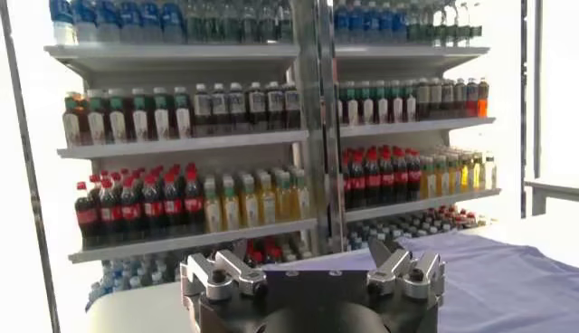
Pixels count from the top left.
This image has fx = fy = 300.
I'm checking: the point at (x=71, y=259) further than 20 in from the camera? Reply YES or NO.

YES

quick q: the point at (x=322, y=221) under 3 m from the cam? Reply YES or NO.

YES

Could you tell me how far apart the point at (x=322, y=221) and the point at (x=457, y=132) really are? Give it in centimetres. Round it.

approximately 110 cm

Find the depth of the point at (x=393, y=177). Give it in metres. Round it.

approximately 1.31 m

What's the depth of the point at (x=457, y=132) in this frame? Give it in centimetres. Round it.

approximately 173 cm

